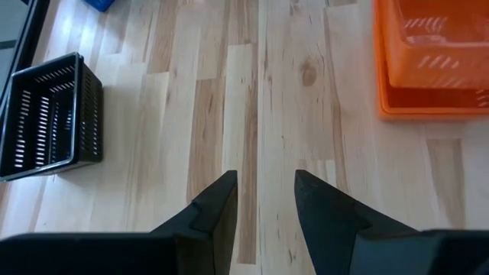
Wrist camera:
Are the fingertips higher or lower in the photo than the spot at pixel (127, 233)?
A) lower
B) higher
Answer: B) higher
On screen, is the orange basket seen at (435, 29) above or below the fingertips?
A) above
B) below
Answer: A) above
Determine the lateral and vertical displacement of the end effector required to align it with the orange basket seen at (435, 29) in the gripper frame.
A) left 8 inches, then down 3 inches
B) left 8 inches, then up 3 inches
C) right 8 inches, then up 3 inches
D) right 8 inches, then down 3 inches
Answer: C) right 8 inches, then up 3 inches
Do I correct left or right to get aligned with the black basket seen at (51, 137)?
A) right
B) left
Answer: B) left
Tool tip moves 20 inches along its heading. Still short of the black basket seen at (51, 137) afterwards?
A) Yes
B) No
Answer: B) No
